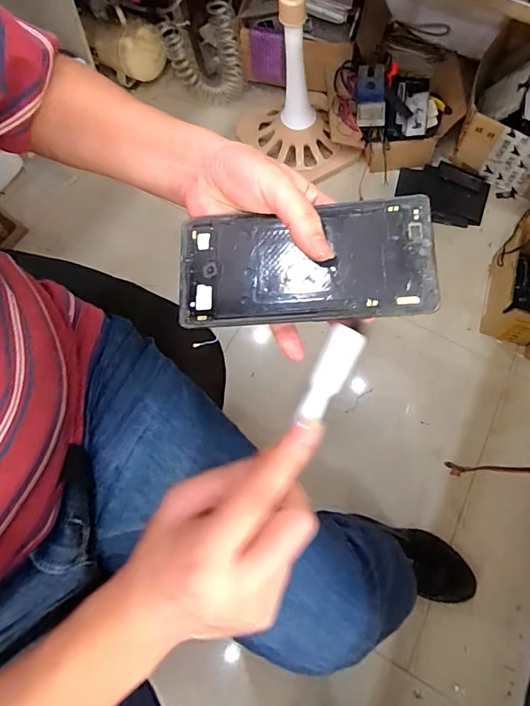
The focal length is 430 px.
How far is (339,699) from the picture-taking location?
34.67 inches

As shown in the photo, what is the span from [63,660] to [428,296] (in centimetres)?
27.7

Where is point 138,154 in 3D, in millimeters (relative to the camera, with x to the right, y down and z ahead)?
(-92, -155, 319)

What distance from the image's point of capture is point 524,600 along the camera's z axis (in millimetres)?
843

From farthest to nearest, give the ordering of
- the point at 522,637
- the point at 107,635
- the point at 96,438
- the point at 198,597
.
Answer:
1. the point at 522,637
2. the point at 96,438
3. the point at 107,635
4. the point at 198,597

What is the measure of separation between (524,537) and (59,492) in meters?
0.855

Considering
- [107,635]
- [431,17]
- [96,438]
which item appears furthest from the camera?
[431,17]

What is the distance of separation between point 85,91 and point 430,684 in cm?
103.7

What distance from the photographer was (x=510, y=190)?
1000 millimetres

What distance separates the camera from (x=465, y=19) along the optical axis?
3.285ft

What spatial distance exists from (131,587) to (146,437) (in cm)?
17.9

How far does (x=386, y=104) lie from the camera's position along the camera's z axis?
95.6 centimetres

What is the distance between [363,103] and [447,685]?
1.243 metres

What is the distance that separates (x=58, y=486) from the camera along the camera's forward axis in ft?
1.344

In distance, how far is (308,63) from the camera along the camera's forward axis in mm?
1057

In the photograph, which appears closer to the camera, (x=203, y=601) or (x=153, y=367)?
(x=203, y=601)

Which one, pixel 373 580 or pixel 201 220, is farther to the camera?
pixel 373 580

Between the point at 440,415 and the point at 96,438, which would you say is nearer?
the point at 96,438

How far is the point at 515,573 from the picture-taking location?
85.1cm

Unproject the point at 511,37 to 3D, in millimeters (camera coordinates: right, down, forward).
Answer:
(714, -922, 985)

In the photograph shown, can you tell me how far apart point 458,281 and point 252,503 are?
0.920m

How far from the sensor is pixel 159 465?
1.454 ft

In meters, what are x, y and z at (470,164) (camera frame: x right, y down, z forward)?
(0.544, -0.506, 0.979)
